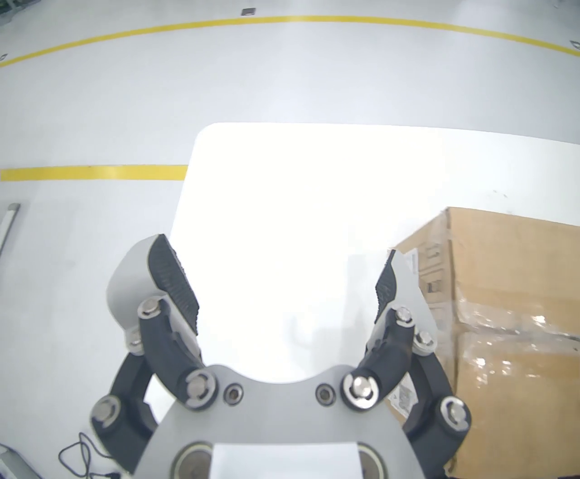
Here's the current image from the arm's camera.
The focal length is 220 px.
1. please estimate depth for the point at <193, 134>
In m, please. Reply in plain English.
Measured from the camera, the point at <193, 134> is 1.28 meters away.
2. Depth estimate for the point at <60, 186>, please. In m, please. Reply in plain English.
The point at <60, 186> lies at roughly 1.21 meters from the camera.
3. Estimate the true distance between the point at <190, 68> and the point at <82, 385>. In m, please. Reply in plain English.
In the real scene, the point at <190, 68> and the point at <82, 385> are separated by 1.96 meters, point to point.
